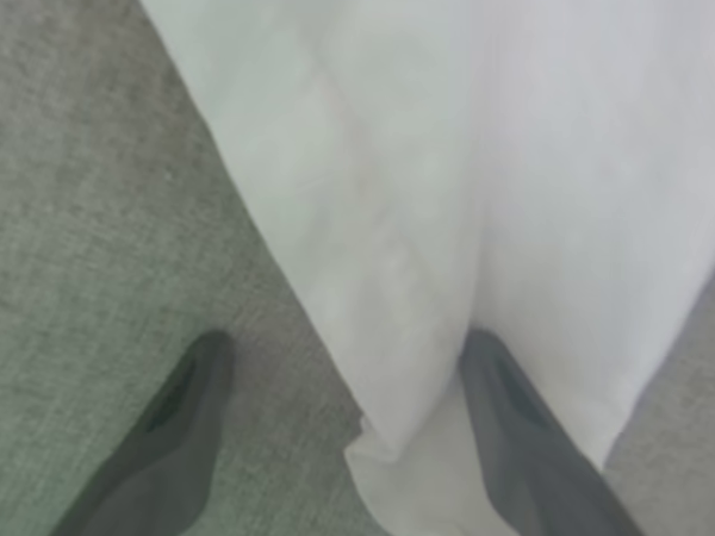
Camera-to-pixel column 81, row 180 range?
0.080m
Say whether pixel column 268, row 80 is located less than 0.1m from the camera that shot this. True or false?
True
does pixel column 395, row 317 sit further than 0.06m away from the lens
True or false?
True
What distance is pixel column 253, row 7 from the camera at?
0.078m
